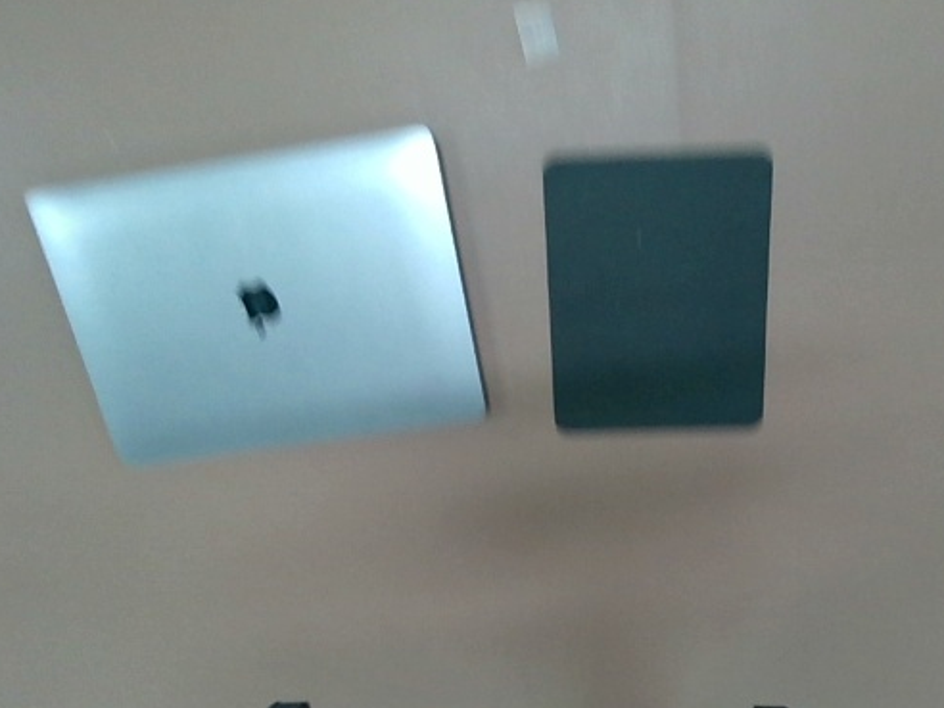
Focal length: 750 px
I'd like the real length of the silver laptop @ (259, 300), please. Give it in cm. Answer in a sentence.
=> The length of the silver laptop @ (259, 300) is about 30.3 centimeters.
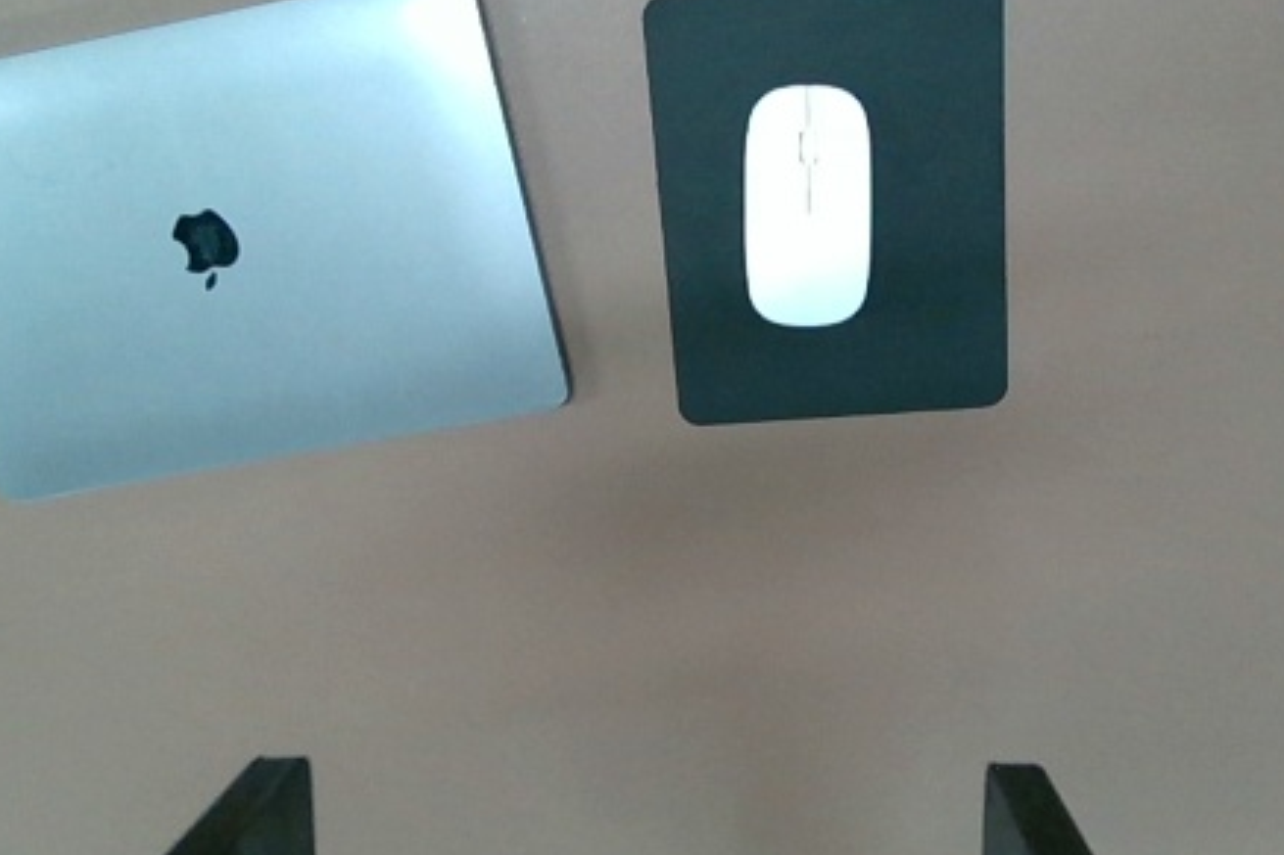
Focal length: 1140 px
I'd like the real length of the mouse @ (809, 133), please. Give it in cm. Answer in a sentence.
=> The length of the mouse @ (809, 133) is about 11.4 centimeters.
